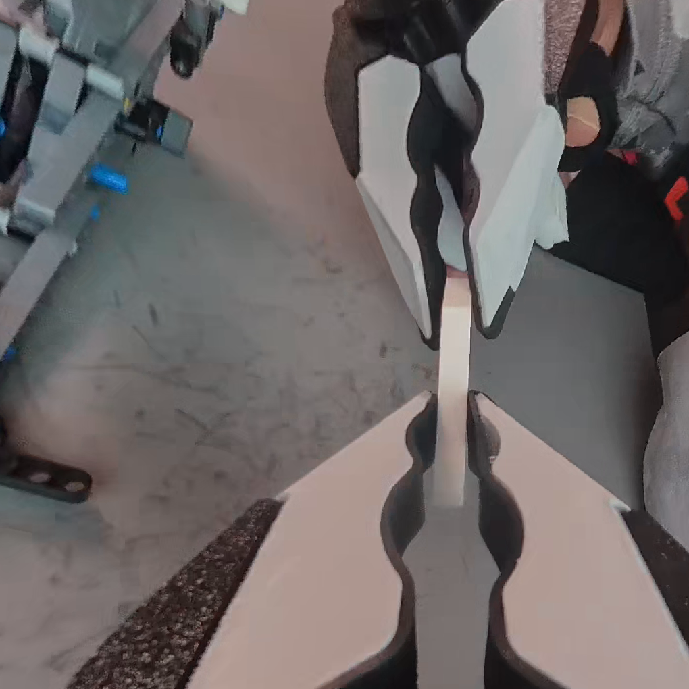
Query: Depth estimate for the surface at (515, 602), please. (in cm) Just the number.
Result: 6.8
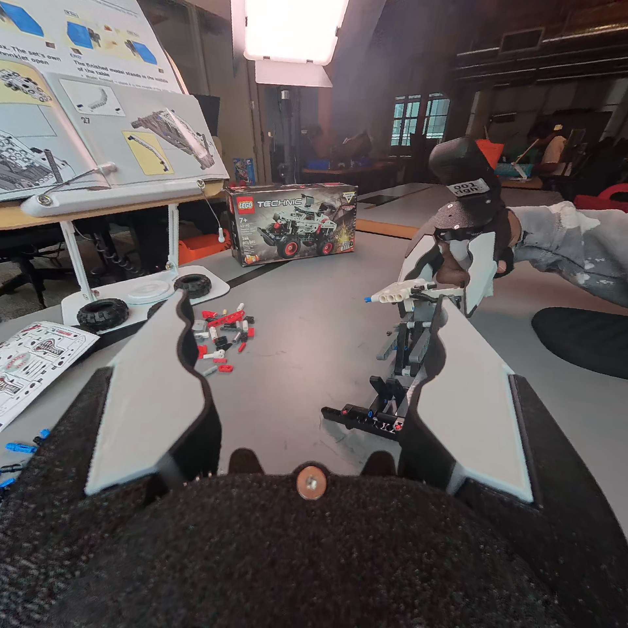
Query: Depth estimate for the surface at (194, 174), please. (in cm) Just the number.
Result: 40.6
